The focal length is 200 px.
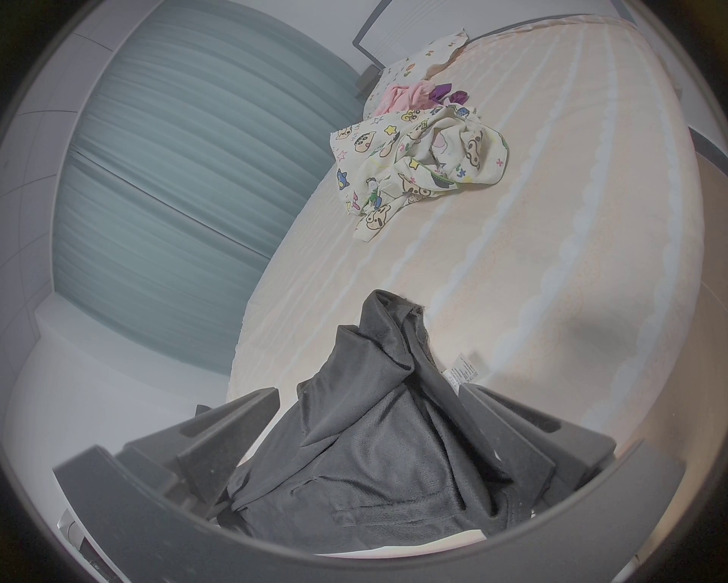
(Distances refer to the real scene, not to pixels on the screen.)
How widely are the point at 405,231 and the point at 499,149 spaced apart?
0.156m

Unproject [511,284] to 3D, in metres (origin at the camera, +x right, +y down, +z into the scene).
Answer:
(0.113, -0.005, 0.129)

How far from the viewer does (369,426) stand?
14.0 centimetres

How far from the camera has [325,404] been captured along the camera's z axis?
0.206 m

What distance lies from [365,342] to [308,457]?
0.515 ft

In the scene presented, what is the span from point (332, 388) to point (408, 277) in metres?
0.153

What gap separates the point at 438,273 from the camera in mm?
190

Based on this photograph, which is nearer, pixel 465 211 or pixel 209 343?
pixel 465 211

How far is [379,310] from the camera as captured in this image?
6.79 inches

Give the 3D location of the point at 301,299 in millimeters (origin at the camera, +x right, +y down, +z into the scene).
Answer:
(-147, 18, 452)

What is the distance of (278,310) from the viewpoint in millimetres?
568

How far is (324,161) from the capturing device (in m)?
1.378

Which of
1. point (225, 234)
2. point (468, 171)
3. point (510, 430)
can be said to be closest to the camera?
point (510, 430)

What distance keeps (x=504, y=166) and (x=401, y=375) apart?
23.7cm

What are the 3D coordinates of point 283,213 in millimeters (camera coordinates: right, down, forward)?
(-649, -630, 1461)

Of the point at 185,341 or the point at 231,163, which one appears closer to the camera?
the point at 231,163

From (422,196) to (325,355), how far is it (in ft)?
0.874

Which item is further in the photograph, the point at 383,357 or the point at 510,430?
the point at 383,357

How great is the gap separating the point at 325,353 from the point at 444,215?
0.808 ft

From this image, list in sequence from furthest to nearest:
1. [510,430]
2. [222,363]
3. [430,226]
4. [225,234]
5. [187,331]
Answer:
[222,363]
[187,331]
[225,234]
[430,226]
[510,430]

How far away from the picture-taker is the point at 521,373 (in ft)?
0.329

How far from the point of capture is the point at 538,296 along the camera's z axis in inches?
4.31

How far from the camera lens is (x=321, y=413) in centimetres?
20.6
